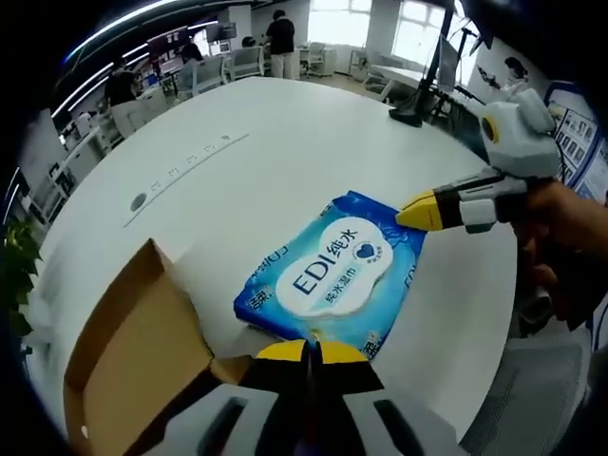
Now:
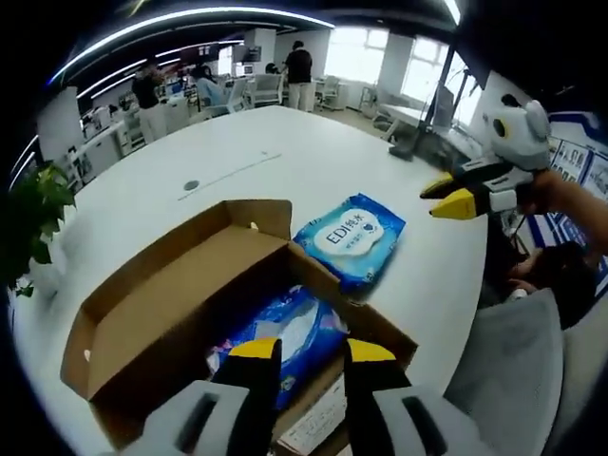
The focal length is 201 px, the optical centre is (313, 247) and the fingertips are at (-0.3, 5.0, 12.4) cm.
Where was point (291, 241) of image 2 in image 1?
[213, 360]
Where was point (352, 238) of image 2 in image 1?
[338, 280]
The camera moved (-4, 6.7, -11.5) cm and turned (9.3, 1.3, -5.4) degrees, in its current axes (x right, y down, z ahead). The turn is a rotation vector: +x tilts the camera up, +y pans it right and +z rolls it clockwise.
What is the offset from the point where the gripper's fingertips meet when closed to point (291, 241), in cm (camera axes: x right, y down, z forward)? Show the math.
In image 1: (213, 360)
Lens distortion: too large to triangulate
Depth by eye ≈ 18.9 cm
Right of the camera = (x − centre x) × depth ÷ focal length = (291 − 313) × 18.9 ÷ 201 = -2.1 cm
Down from the camera = (y − centre y) × depth ÷ focal length = (241 − 247) × 18.9 ÷ 201 = -0.6 cm
Offset = (right, down, depth) − fingertips = (-2.1, -0.6, 18.9) − (-0.3, 5.0, 12.4) = (-1.8, -5.6, 6.5) cm
If I closed now, would that point be between the fingertips? no
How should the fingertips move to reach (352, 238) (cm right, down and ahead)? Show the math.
In image 1: (338, 280)
Lens distortion: small
Without the rotation = (338, 280) rotated by (-9.3, -1.3, 5.4) degrees = (329, 317)
Parallax in y = 317 − 238 = 79 px
Pixels from centre = 317 − 247 = 70 px
Depth = (focal length × move down − pixels from centre × move ahead) ÷ parallax = (201 × 6.7 − 70 × (-11.5)) ÷ 79 = (1346.7 − (-805)) ÷ 79 = 2151.7 ÷ 79 = 27.2 cm
Right of the camera = (x − centre x) × depth ÷ focal length = (352 − 313) × 27.2 ÷ 201 = 5.3 cm
Down from the camera = (y − centre y) × depth ÷ focal length = (238 − 247) × 27.2 ÷ 201 = -1.2 cm
Offset = (right, down, depth) − fingertips = (5.3, -1.2, 27.2) − (-0.3, 5.0, 12.4) = (5.6, -6.2, 14.8) cm
If I closed now, would that point be between the fingertips? no
